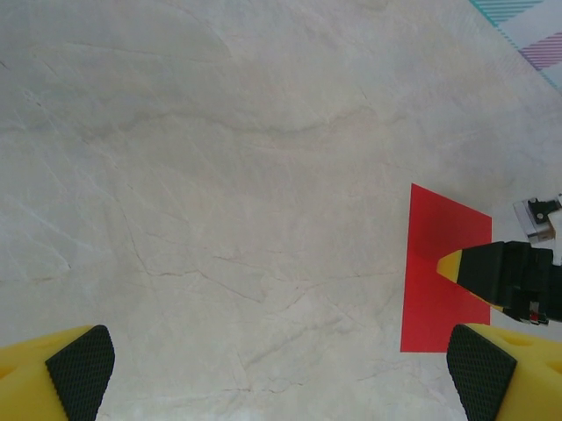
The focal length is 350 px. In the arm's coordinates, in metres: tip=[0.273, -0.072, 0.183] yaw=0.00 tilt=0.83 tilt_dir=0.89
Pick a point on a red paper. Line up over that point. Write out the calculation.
Red paper: pixel (445, 227)
Going straight down, the gripper lands at: (135, 297)
Gap right in the picture ≈ 0.366 m
Gap up in the picture ≈ 0.064 m
Picture right, in the arm's axes = (cos(yaw), sin(yaw)) = (cos(0.00), sin(0.00)) = (1.000, 0.000)
Picture up, in the arm's axes = (-sin(yaw), cos(yaw)) = (0.000, 1.000)
Move = gap right · picture right + gap up · picture up = 0.366 · (1.000, 0.000) + 0.064 · (0.000, 1.000) = (0.366, 0.064) m
Target = tip + move = (0.273, -0.072) + (0.366, 0.064) = (0.639, -0.008) m
Length of the move = √(0.366² + 0.064²) = 0.372 m
Lined up before the move (within 0.02 m)? 0.372 ≥ 0.02, so no
